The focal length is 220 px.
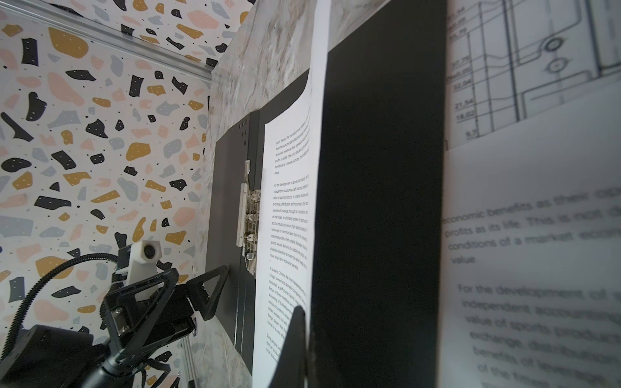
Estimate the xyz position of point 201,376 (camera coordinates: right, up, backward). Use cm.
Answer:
(-21.9, -36.3, -45.6)

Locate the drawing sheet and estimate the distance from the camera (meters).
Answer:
[538,50], 0.080 meters

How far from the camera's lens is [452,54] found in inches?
4.05

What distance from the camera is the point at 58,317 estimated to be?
1.769 feet

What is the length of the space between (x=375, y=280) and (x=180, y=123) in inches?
27.69

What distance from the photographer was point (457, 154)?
9.8 centimetres

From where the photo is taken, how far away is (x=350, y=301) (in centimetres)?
14.1

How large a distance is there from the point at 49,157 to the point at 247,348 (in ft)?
2.088

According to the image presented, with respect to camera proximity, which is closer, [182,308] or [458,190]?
[458,190]

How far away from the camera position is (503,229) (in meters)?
0.084

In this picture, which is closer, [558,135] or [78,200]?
[558,135]

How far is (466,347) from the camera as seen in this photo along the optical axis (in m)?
0.090

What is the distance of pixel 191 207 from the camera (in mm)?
680

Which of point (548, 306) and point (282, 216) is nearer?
point (548, 306)

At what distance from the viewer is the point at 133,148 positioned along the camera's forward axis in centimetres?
59.1

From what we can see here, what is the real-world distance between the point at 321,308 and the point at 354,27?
0.647 feet

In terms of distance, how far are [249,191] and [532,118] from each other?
24.1 cm

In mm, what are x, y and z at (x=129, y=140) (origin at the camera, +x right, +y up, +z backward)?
(-475, 130, -585)
